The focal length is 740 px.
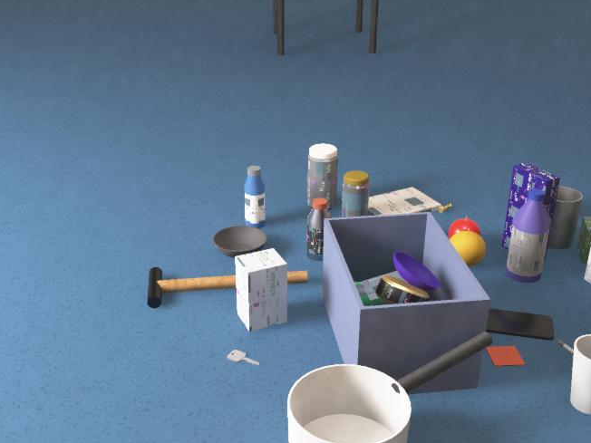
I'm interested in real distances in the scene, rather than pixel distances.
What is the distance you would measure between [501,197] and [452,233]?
0.318 m

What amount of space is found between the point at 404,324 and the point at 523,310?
0.383m

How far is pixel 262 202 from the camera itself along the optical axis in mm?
1673

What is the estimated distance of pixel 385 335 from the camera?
113.2 cm

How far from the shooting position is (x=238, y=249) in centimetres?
160.1

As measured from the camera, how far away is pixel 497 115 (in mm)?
2394

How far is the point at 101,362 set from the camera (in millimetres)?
1257

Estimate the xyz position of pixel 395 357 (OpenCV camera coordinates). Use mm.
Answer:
(155, 210, 1154)

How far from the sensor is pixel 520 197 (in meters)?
1.541

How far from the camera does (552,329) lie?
1.339 meters

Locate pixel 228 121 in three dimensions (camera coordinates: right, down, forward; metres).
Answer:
(-0.210, -0.314, 2.341)

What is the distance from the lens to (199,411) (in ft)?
3.776

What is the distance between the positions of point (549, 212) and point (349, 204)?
0.432 meters

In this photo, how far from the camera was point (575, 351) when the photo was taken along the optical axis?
3.717ft

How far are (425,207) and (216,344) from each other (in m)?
0.691

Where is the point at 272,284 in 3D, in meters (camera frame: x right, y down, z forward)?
(-0.041, 0.111, 1.315)
